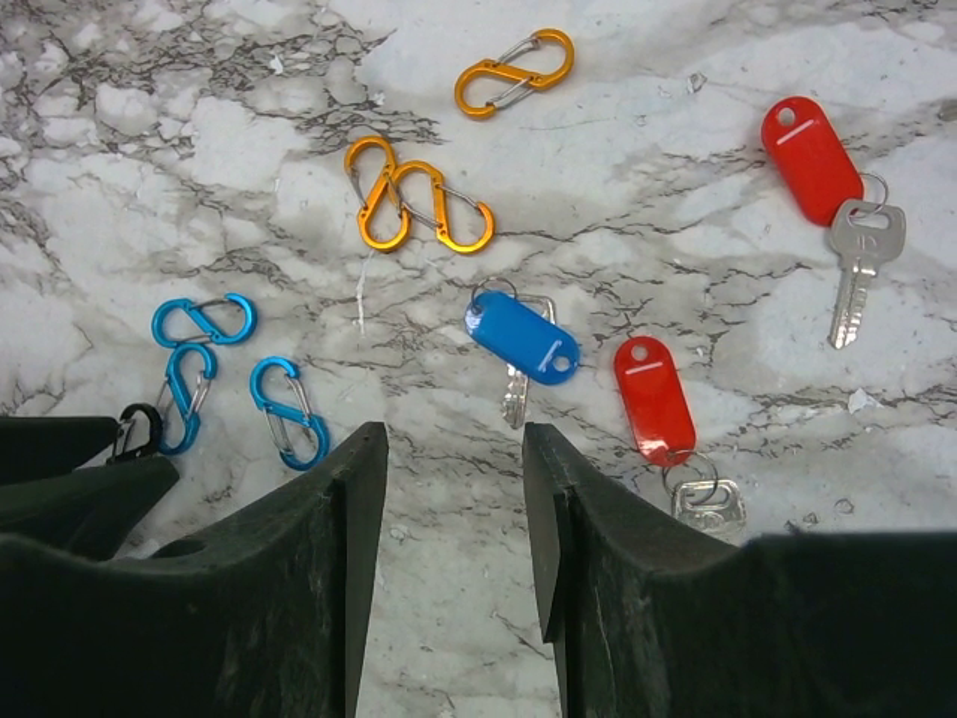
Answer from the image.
[request] With the origin at the blue-tagged key at (503, 325) and x increasing to the left in the image, is the silver key at (865, 247)'s x coordinate positive or negative?
[reply] negative
[request] To slide the blue-tagged key at (503, 325) toward the silver key at (865, 247), which way should I push it, left or right, from the camera's view?
[reply] right
[request] Which way, left or right, is the correct direction to pan the camera to centre the red-tagged key at (802, 142)?
[reply] right
